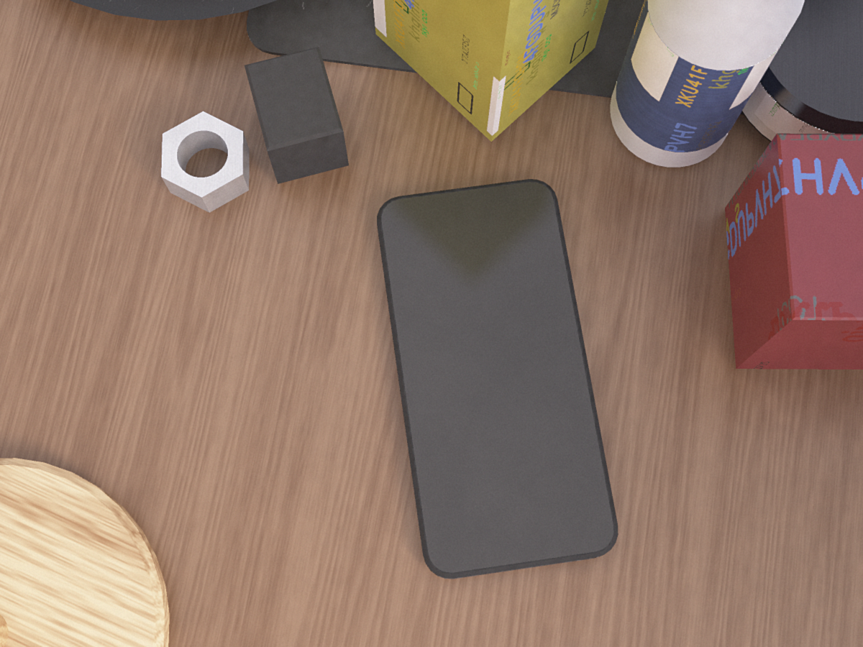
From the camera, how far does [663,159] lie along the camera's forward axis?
0.462 meters

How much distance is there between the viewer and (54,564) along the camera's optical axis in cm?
41.2

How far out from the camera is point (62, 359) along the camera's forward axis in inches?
17.59

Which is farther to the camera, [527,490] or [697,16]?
[527,490]

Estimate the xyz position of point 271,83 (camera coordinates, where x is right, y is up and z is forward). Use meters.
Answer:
(-0.062, 0.093, 0.441)

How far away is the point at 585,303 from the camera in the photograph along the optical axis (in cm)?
45.4

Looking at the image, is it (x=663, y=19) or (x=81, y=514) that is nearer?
(x=663, y=19)

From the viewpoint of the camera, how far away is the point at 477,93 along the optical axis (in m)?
0.443

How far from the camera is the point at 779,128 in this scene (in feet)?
1.491

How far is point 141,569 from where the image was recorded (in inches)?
16.21

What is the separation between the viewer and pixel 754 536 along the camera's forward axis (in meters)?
0.430

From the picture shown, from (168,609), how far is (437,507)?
106 mm

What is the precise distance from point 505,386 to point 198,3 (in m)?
0.202

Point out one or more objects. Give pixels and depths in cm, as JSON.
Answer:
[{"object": "block", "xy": [298, 114], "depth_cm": 43.7}]

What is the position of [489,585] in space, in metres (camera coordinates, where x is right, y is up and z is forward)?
(0.022, -0.098, 0.425)

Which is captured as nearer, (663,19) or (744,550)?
(663,19)

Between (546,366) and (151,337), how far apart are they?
6.13 inches

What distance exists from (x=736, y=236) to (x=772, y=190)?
47 mm
